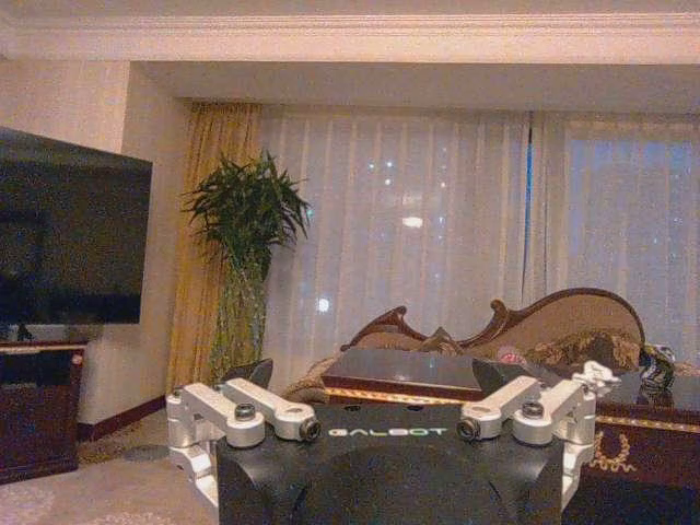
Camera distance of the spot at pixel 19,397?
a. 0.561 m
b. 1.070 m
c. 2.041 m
c

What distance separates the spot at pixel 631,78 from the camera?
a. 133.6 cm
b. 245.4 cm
b

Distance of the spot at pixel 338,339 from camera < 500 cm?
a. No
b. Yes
b

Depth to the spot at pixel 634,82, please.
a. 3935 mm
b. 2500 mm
b

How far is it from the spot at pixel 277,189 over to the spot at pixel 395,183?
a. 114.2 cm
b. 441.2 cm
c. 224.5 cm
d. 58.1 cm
a

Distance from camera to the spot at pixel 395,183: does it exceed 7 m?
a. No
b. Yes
a

